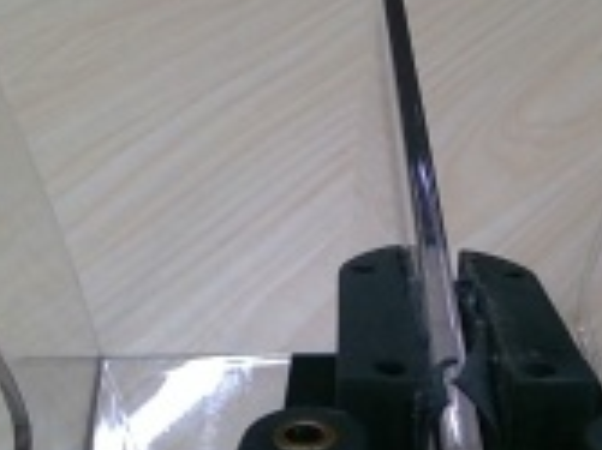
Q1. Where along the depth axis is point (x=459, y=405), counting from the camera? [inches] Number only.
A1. 3.3

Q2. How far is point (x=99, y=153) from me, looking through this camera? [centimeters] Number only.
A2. 32.2

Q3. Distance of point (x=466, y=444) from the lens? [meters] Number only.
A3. 0.082

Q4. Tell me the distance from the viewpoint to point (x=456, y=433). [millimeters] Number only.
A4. 82

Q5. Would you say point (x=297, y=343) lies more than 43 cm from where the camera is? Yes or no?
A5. no

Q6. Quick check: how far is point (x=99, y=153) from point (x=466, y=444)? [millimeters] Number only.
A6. 264

